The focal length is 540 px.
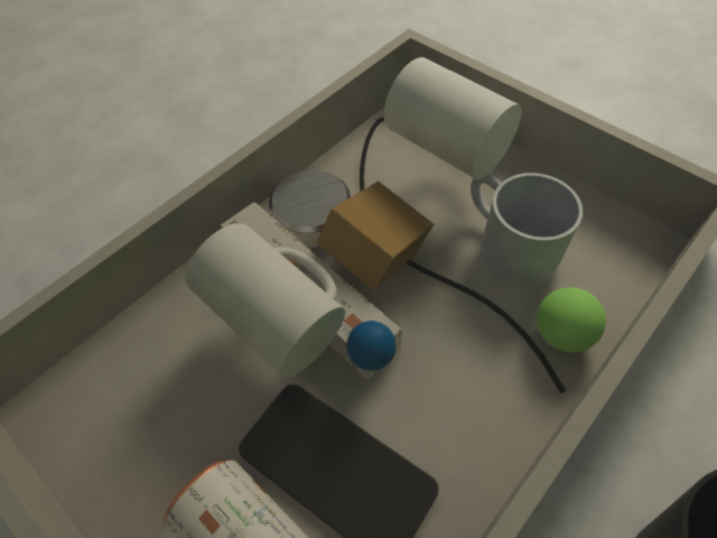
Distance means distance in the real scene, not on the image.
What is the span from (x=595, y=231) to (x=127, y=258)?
464mm

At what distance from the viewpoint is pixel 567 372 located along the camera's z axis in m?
0.478

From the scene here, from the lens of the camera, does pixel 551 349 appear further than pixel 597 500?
Yes

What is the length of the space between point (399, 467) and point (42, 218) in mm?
473

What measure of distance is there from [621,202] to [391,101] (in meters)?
0.277

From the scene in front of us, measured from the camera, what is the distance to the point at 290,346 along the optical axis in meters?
0.393

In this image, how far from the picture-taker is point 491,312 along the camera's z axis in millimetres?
514

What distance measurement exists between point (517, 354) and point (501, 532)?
179 millimetres

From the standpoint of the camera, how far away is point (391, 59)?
2.091 ft

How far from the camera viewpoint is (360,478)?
0.426 metres

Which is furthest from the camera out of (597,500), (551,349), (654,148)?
(654,148)

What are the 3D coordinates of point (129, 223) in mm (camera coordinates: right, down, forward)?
(-251, -50, 593)

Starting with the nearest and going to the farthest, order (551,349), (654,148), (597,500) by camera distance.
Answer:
(597,500) → (551,349) → (654,148)

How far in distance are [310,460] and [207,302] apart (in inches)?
5.96

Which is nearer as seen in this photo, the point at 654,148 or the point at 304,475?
the point at 304,475

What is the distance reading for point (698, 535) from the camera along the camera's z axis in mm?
398

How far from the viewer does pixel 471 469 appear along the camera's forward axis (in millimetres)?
435

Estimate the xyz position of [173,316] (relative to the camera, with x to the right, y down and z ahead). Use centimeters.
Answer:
(-17.9, 4.6, 52.2)

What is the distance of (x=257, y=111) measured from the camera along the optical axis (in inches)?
27.16

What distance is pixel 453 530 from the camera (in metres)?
0.410

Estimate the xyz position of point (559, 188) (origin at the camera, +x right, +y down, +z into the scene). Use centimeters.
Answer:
(18.8, -7.5, 50.7)

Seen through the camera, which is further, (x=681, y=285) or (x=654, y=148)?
(x=654, y=148)

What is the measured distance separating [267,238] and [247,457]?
0.201m
